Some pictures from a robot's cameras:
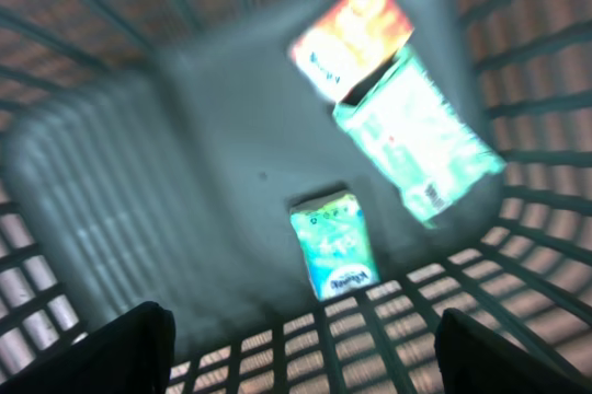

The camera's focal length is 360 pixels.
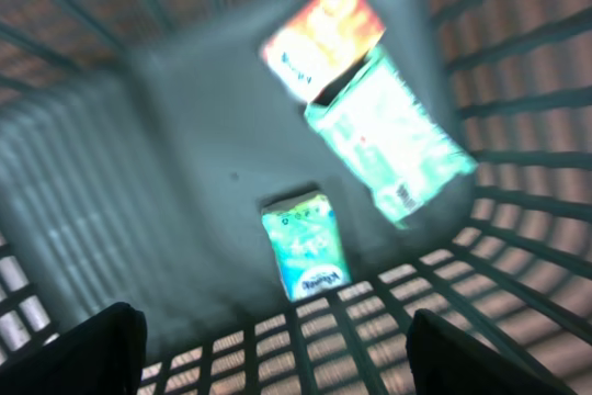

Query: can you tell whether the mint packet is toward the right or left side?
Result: right
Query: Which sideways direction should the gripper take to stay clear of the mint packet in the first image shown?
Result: left
